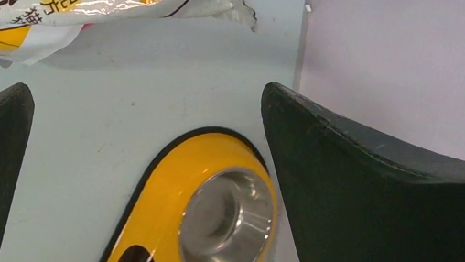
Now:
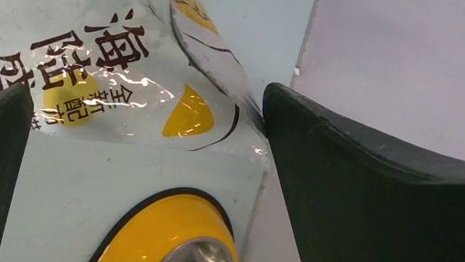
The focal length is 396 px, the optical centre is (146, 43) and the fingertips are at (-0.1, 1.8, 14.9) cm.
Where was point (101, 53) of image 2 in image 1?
out of view
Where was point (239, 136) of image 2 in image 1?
out of view
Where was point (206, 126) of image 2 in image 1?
out of view
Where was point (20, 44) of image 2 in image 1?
out of view
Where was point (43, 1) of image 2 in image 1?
out of view
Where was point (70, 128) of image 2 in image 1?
[65, 14]
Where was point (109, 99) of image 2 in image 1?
out of view
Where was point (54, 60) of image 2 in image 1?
out of view
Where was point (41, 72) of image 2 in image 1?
out of view
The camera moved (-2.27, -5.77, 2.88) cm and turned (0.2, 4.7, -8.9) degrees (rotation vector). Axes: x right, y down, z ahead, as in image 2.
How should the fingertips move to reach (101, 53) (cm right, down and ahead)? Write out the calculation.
Same point in image 1: out of view, so can't triangulate
Depth ≈ 15.9 cm
Right of the camera = (x − centre x) × depth ÷ focal length = (101 − 146) × 15.9 ÷ 396 = -1.8 cm
Down from the camera = (y − centre y) × depth ÷ focal length = (53 − 43) × 15.9 ÷ 396 = 0.4 cm
From the fingertips = (right, down, depth) − fingertips = (-1.8, 0.4, 15.9) − (-0.1, 1.8, 14.9) = (-1.7, -1.4, 1.0) cm
Between the fingers? no
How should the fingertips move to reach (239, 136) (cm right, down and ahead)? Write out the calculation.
Same point in image 1: out of view, so can't triangulate
Depth ≈ 15.4 cm
Right of the camera = (x − centre x) × depth ÷ focal length = (239 − 146) × 15.4 ÷ 396 = 3.6 cm
Down from the camera = (y − centre y) × depth ÷ focal length = (136 − 43) × 15.4 ÷ 396 = 3.6 cm
From the fingertips = (right, down, depth) − fingertips = (3.6, 3.6, 15.4) − (-0.1, 1.8, 14.9) = (3.7, 1.8, 0.5) cm
Between the fingers? maybe
